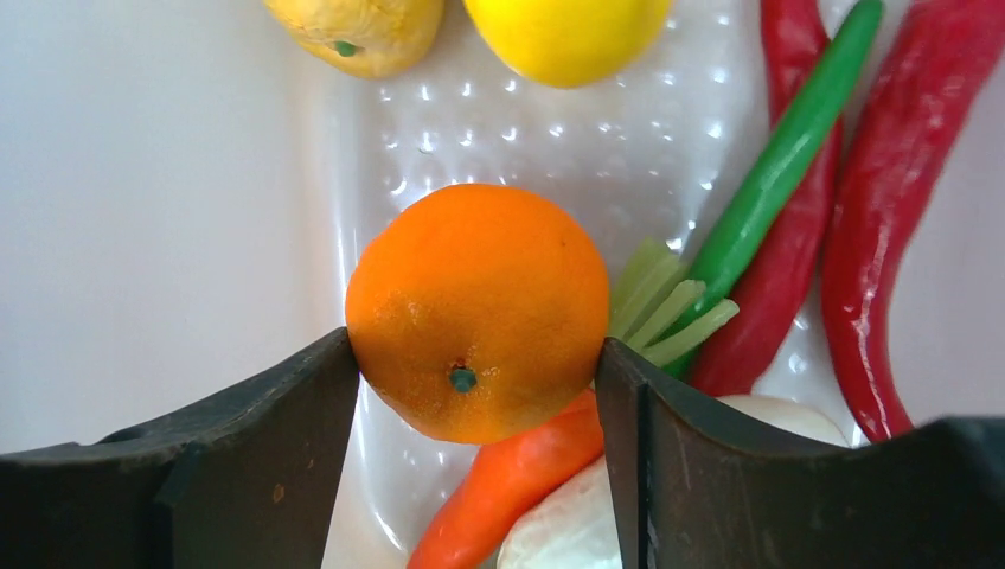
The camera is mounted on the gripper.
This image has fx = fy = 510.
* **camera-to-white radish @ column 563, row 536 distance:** 6 in
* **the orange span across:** 3 in
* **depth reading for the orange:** 5 in
